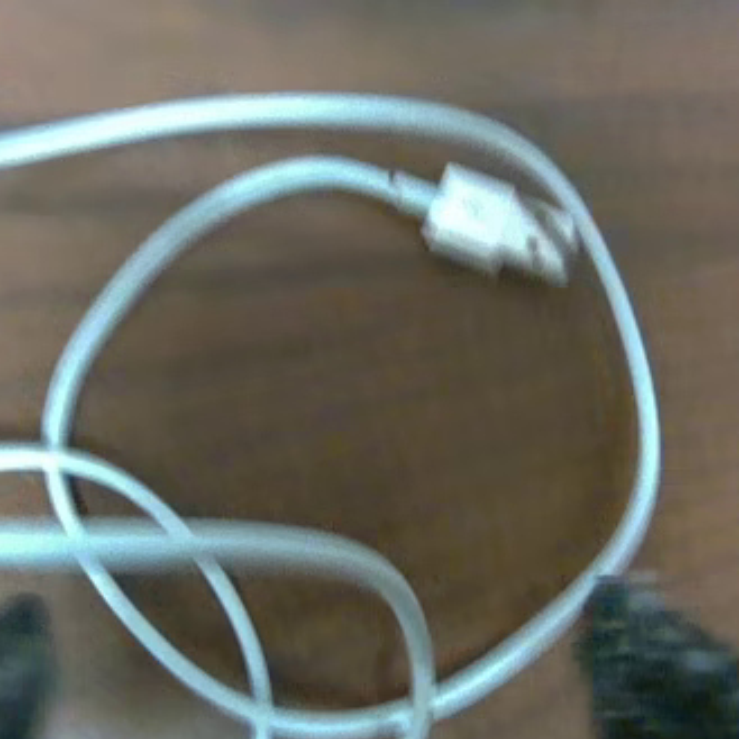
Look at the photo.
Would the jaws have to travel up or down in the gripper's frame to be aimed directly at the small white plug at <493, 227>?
Move the gripper up.

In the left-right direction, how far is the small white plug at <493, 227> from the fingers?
3.6 centimeters right, approximately.

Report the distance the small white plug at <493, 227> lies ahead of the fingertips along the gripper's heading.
Roughly 6.7 centimeters.

